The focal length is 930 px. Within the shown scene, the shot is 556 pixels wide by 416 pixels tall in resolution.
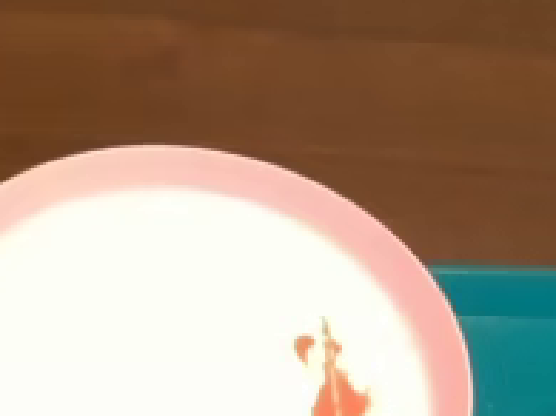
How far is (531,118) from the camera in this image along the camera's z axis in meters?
0.522

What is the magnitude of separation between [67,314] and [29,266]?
2.1 cm

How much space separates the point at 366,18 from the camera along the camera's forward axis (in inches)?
24.05

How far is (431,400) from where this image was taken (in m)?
0.310

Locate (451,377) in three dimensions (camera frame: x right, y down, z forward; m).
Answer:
(0.058, 0.056, 0.313)

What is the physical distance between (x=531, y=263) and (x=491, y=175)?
70mm

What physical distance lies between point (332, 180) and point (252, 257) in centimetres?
10.7

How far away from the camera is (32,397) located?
29.7 cm

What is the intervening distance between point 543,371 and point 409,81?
9.61 inches

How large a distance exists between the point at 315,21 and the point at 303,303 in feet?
1.020

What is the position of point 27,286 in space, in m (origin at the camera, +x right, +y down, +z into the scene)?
(-0.086, 0.027, 0.322)

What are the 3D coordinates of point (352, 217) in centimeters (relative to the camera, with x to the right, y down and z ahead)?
(2.9, 0.3, 35.9)

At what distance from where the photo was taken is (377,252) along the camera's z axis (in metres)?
0.351

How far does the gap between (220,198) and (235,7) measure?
275 mm

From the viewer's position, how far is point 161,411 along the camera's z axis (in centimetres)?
30.7

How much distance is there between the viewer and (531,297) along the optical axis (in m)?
0.372

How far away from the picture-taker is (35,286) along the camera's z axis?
1.060ft

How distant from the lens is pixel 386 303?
0.341m
